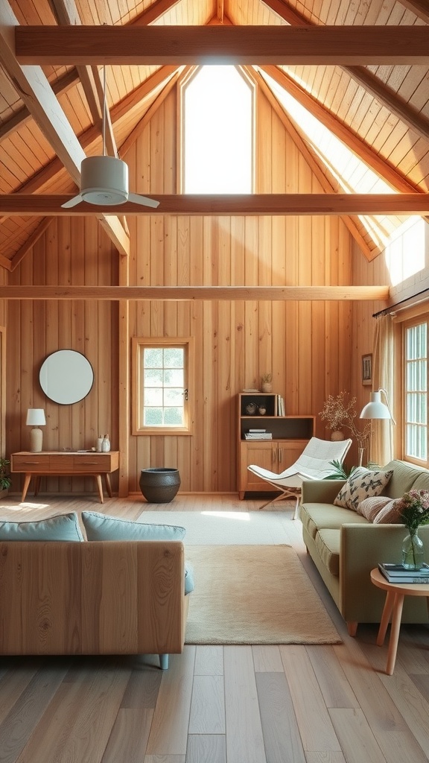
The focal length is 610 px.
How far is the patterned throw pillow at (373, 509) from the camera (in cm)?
427.7
